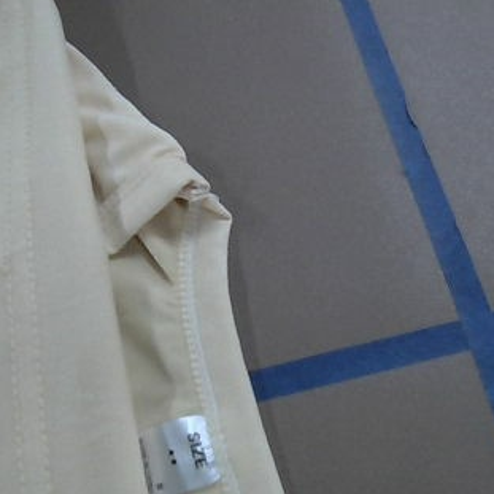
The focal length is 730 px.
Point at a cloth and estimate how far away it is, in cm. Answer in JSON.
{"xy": [11, 299], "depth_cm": 21.2}
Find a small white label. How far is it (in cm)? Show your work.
Pixel: (178, 455)
Opposite edges: (167, 421), (186, 493)
Apparent size = sqrt((186 - 167)**2 + (493 - 421)**2) = 74 px
Physical size ~ 2.0 cm
Distance from the camera = focal length * physical size / apparent size = 730 * 2.0 / 74 = 19.7 cm
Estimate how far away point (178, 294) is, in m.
0.23
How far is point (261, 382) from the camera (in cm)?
21.7
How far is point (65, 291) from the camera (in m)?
0.21
